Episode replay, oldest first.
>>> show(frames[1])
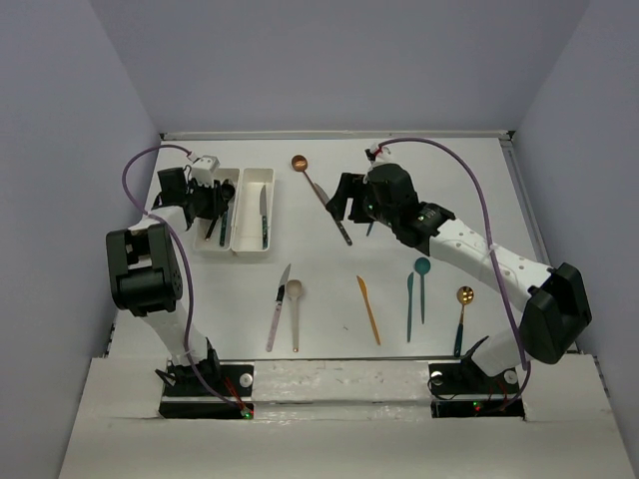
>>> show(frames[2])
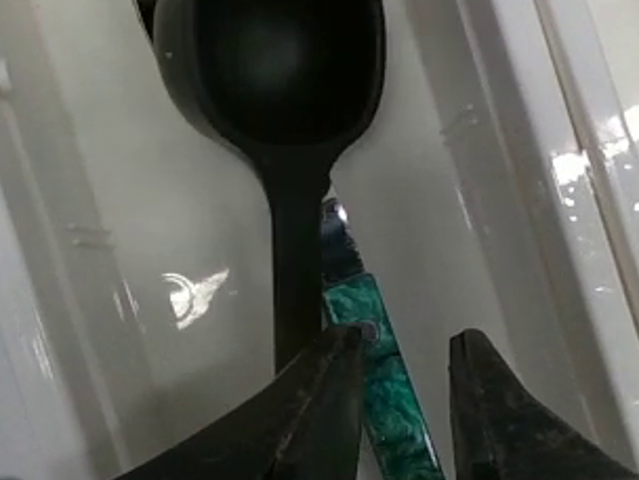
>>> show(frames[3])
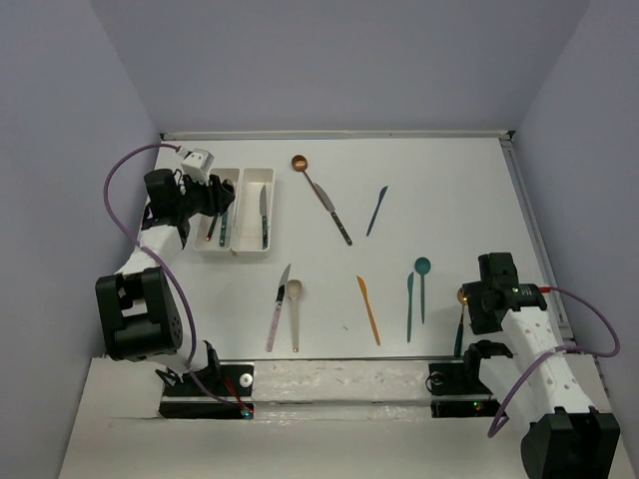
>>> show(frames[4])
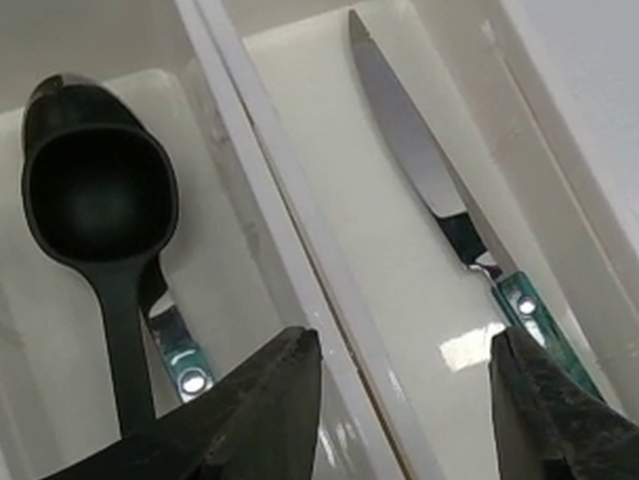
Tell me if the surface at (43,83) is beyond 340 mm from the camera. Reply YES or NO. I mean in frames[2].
NO
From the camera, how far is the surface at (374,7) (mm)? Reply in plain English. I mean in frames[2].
Maybe 153 mm.
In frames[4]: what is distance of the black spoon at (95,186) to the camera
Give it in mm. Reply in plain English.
Somewhere near 271 mm.
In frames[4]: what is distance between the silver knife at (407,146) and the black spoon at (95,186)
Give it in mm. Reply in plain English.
108 mm or so.
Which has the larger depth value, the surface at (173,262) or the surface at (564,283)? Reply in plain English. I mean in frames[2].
The more distant is the surface at (173,262).
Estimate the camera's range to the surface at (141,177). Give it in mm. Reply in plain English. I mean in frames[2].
Roughly 190 mm.
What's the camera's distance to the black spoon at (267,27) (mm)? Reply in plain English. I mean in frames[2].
154 mm.
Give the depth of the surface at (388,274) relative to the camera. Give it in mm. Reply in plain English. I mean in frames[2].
Roughly 190 mm from the viewpoint.
